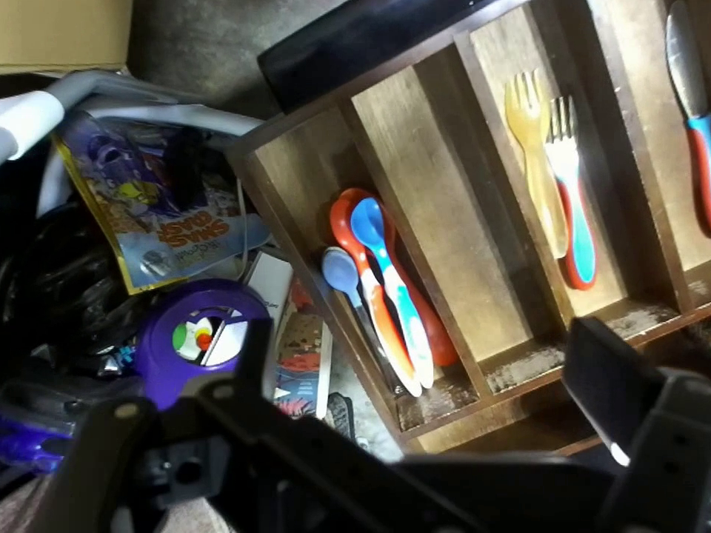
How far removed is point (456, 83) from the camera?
337 millimetres

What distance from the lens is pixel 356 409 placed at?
1193 mm

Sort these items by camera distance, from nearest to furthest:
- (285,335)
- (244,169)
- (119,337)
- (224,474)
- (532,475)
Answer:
(532,475), (224,474), (244,169), (119,337), (285,335)

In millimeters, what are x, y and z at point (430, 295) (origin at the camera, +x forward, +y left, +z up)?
(351, -48, -19)

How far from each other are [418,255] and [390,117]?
9.1cm

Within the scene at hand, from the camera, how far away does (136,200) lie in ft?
2.45

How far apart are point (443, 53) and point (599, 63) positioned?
86 mm

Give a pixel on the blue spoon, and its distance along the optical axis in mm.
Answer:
(340,272), 373 mm

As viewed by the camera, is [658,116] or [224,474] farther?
[658,116]

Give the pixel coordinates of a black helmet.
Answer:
(59,277)

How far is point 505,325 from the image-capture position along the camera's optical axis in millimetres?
411

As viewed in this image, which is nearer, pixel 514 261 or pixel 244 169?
pixel 244 169

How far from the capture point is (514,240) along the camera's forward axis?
386mm

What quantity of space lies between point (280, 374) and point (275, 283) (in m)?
0.16

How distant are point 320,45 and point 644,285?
27.4 cm

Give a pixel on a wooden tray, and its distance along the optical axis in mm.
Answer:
(444,211), 376 mm

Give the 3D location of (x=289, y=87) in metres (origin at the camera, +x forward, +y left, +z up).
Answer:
(0.345, 0.042, 0.114)

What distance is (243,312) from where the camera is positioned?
0.85 meters

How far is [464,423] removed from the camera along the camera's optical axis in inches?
16.99

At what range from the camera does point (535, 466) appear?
3.82 inches
